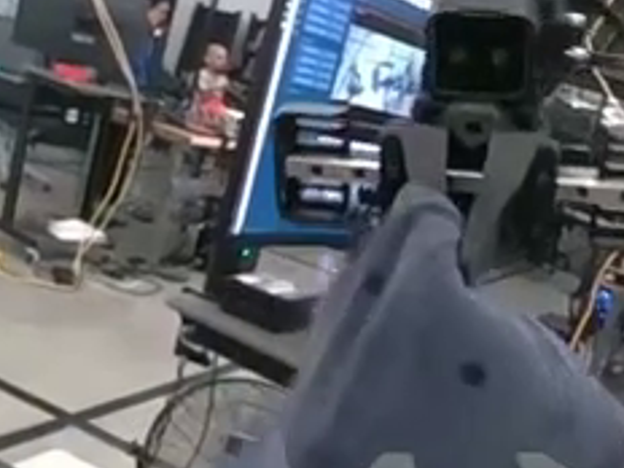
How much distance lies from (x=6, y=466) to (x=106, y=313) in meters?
3.291

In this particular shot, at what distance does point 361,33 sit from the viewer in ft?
4.200

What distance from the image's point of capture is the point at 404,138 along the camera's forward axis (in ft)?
1.281

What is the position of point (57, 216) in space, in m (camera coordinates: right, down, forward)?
(-1.394, -0.082, 4.970)

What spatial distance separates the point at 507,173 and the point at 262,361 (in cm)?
88.6

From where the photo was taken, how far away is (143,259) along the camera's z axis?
4999mm

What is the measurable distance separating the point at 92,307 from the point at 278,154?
12.956ft

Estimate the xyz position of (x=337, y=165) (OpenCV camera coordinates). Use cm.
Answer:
(1.3, -3.1, 41.5)

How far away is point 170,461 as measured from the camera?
2.302 meters

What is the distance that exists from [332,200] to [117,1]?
4.780 metres

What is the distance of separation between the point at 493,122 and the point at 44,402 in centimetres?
299.6

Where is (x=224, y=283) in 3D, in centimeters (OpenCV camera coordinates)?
(-12.8, 7.7, 132.2)

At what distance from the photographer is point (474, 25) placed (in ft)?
1.276

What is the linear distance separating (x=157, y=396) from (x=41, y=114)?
212.3cm

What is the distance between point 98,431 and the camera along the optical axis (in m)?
3.016

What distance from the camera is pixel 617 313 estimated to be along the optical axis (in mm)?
3761

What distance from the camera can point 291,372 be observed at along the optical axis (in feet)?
3.914

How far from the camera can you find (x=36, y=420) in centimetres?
298.8
